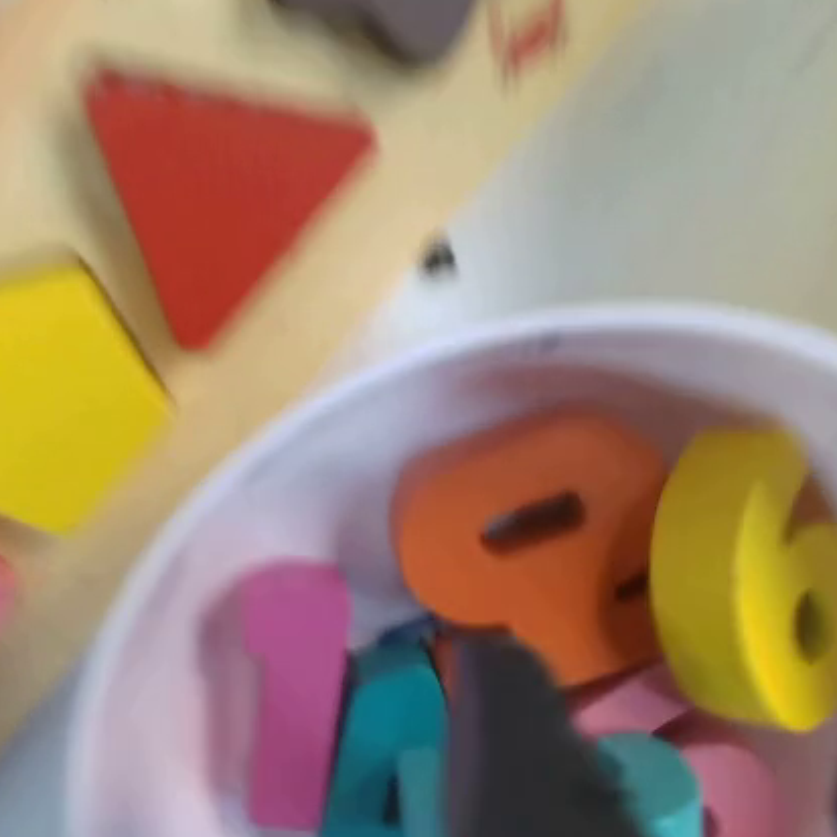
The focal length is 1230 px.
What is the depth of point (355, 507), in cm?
18.1
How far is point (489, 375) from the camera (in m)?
0.170
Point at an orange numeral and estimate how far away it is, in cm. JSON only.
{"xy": [529, 538], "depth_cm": 17.6}
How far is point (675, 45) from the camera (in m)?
0.169
